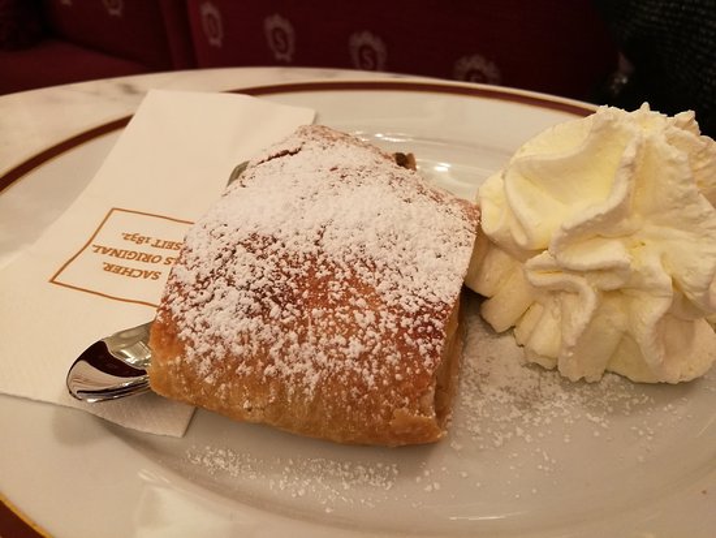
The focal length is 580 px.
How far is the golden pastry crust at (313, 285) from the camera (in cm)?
17.5
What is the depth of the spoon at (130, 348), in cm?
17.7
